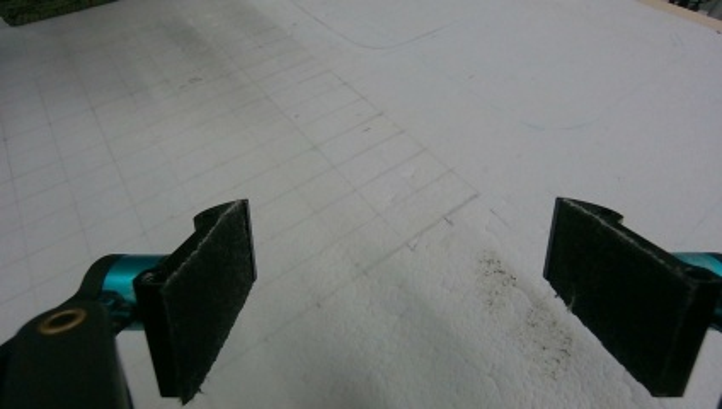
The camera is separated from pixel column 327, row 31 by 28.8 cm.
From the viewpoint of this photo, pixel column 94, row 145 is 21.2 cm away.
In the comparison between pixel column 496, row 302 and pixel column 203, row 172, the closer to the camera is pixel column 496, row 302.
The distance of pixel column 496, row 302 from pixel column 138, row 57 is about 29.0 cm.
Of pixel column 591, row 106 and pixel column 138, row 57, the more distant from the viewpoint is pixel column 138, row 57.
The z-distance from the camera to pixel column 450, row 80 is 24.4 cm.
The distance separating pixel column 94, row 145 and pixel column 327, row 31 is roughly 18.0 cm.
